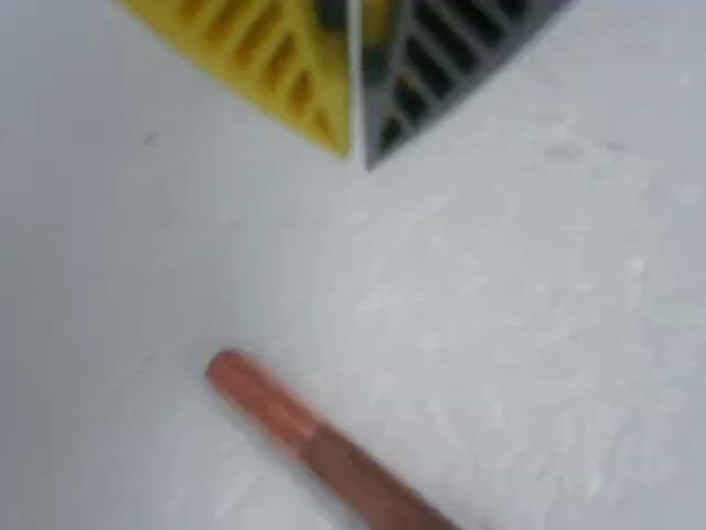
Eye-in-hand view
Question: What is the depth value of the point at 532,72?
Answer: Approx. 21.2 cm.

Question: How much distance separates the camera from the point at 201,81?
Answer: Approx. 17.9 cm.

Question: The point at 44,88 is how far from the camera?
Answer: Approx. 17.0 cm.

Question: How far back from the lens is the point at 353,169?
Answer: Approx. 19.9 cm.

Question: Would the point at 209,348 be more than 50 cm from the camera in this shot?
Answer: No.

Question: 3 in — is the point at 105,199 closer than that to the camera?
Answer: No.

